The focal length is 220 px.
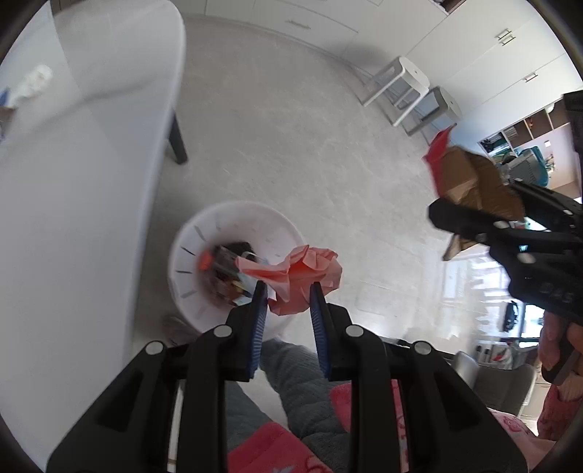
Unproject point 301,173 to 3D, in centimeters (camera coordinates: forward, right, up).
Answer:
(103.7, 6.6, 30.2)

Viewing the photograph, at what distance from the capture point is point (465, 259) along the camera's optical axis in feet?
4.891

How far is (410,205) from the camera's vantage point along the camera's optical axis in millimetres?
1266

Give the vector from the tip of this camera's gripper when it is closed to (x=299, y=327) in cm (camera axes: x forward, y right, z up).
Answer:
(78.4, 5.3, -35.7)

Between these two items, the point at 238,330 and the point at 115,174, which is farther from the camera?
the point at 115,174

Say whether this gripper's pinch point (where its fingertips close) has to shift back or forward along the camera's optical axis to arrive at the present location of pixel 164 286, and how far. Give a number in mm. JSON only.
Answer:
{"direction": "forward", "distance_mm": 628}

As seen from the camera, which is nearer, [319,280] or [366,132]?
[319,280]

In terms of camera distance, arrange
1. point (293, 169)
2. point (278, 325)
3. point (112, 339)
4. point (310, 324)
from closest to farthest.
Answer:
point (112, 339) → point (278, 325) → point (310, 324) → point (293, 169)

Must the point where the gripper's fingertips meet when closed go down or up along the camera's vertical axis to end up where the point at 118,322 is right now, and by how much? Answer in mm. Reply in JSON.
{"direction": "down", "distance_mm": 24}

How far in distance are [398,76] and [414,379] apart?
4.960 feet

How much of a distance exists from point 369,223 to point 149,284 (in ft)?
3.519

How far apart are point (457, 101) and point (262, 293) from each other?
84.69 inches

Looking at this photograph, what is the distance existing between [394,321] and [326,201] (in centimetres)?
77.5

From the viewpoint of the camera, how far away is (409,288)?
1.164m

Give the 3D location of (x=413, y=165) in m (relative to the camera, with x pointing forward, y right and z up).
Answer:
(1.355, 0.897, 0.511)

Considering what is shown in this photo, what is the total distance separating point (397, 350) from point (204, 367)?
7.0 centimetres

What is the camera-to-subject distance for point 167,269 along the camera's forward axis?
0.774m

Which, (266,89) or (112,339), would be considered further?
(266,89)

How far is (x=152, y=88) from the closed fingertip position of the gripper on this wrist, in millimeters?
214

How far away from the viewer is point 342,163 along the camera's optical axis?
44.51 inches

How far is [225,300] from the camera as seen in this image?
518mm

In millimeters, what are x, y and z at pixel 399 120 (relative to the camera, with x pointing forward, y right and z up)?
(1300, 796, 829)

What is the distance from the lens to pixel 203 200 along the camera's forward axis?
86.8cm

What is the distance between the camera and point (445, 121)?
146.3 cm

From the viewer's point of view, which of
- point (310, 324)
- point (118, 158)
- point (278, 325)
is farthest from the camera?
point (310, 324)

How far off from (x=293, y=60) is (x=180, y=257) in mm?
1508

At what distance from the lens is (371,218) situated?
1.131 m
